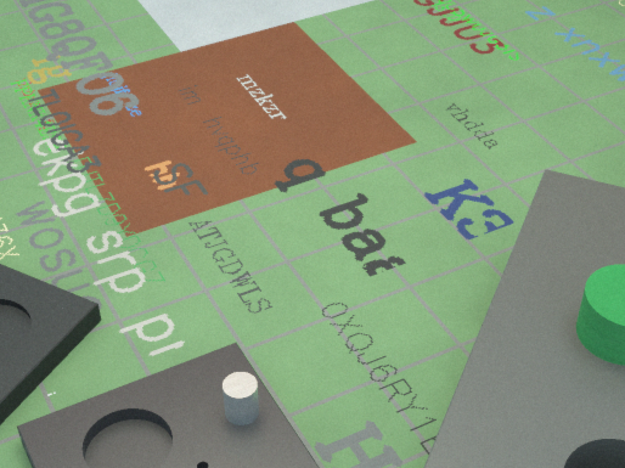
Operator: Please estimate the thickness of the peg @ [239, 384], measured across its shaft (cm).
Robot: 1.2
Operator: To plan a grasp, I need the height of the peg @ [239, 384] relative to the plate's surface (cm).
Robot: 1.5
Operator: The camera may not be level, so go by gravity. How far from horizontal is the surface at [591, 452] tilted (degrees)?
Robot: 90
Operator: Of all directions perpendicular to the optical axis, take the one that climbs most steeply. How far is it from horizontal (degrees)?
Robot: 49
